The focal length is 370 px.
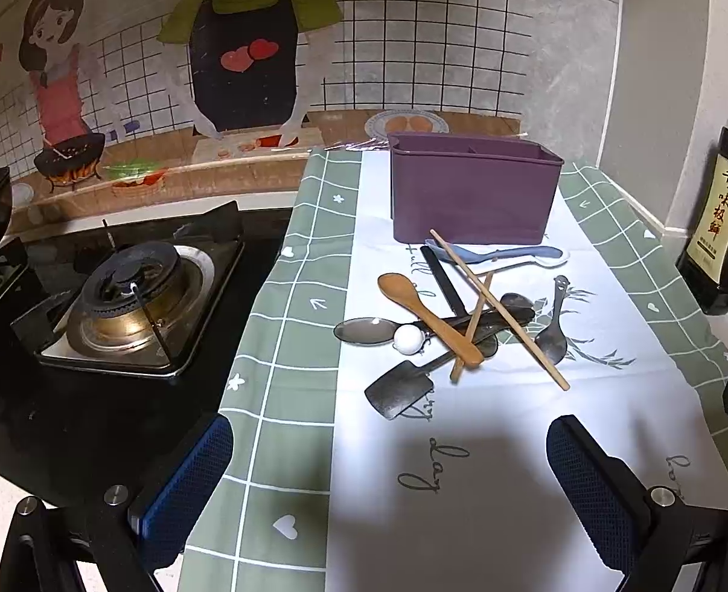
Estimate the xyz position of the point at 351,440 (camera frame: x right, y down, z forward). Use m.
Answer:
(-0.009, 0.091, 0.224)

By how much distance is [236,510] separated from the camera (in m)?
0.18

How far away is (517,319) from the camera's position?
29.9 cm

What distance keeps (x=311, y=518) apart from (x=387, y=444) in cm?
6.8

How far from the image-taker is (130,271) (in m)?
0.32

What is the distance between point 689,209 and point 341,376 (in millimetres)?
457

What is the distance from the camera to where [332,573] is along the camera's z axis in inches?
6.11

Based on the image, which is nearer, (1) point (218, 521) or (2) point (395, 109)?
(1) point (218, 521)

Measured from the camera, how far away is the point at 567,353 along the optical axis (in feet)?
0.89

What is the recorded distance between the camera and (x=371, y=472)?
0.20 m

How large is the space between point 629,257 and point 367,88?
0.41 m

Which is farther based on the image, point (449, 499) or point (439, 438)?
point (439, 438)

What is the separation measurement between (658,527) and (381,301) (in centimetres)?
29.1

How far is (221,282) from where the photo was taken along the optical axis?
344 mm

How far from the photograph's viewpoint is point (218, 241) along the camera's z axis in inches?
15.31

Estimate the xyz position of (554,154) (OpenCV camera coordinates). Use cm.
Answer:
(21.5, -16.4, 36.3)

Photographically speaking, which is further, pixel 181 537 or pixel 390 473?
pixel 390 473
